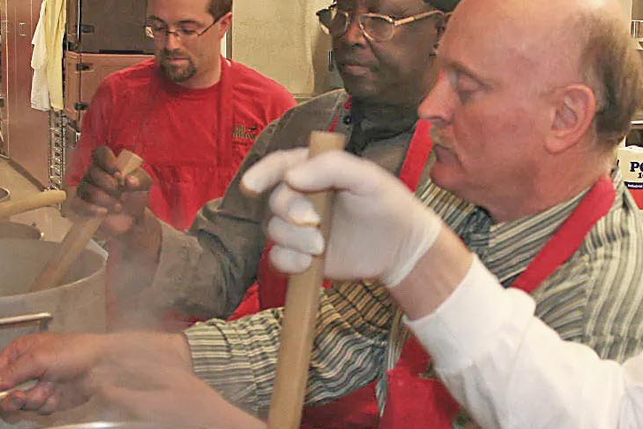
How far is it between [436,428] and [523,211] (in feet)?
1.03

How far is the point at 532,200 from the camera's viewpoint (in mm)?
1501

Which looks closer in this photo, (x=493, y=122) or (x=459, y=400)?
(x=459, y=400)

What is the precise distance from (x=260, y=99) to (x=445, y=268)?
260cm

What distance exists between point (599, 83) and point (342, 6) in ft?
3.15

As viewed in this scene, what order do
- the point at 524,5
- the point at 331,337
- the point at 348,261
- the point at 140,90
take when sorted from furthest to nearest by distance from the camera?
the point at 140,90 > the point at 331,337 > the point at 524,5 > the point at 348,261

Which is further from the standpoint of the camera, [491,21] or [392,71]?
[392,71]

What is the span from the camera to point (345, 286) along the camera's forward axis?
189 centimetres

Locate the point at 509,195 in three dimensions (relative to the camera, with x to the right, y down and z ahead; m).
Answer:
(0.25, -0.03, 1.50)

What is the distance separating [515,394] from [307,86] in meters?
4.82

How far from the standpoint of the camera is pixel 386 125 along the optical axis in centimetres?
232

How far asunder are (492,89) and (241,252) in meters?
1.16

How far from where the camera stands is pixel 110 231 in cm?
239

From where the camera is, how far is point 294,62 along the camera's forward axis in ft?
19.1

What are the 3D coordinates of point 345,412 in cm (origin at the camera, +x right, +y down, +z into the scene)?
(4, 35, 202)

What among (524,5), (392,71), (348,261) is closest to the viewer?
(348,261)

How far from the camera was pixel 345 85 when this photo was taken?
7.81 ft

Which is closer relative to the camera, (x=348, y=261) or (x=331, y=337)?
(x=348, y=261)

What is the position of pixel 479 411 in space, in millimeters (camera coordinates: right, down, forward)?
(158, 196, 1129)

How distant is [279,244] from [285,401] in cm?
14

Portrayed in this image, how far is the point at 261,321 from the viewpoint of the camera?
190cm

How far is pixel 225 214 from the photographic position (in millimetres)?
2550

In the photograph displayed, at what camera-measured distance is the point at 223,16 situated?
3608 mm
